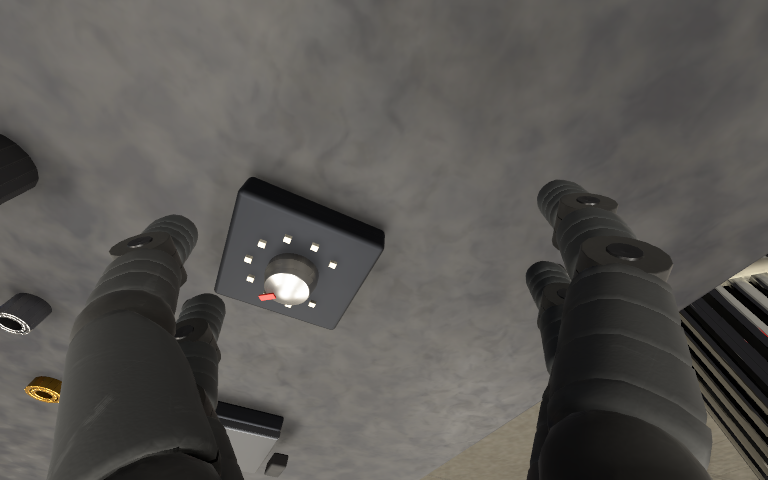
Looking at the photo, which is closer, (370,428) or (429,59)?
(429,59)

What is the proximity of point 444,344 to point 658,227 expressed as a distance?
0.828 ft

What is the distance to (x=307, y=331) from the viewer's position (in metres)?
0.403

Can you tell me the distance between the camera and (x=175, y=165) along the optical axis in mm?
277

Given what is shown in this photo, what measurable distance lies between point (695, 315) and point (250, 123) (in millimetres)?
799

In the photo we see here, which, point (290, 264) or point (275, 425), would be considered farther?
point (275, 425)

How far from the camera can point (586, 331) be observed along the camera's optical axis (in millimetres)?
57

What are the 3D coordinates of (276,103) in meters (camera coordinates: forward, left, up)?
(0.245, 0.081, 0.102)

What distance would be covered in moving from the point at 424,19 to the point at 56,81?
0.885 ft

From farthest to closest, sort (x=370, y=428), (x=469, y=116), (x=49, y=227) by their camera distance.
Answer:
(x=370, y=428) → (x=49, y=227) → (x=469, y=116)

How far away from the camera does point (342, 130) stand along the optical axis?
0.256 metres

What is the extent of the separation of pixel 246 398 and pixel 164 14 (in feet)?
1.611

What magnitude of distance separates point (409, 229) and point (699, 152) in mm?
239

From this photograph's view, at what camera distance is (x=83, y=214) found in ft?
1.014

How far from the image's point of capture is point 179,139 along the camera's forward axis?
0.264m

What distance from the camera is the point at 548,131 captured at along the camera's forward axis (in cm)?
25.2

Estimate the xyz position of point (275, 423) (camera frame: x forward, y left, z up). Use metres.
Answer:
(0.518, 0.172, -0.291)

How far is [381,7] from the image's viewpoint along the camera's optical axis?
0.685ft

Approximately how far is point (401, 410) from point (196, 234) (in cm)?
48.2

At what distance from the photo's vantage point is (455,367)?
1.442 feet

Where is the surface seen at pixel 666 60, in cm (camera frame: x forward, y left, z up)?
(22.2, -19.2, 12.2)

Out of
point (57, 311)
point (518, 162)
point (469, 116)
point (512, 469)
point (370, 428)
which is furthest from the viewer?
point (512, 469)
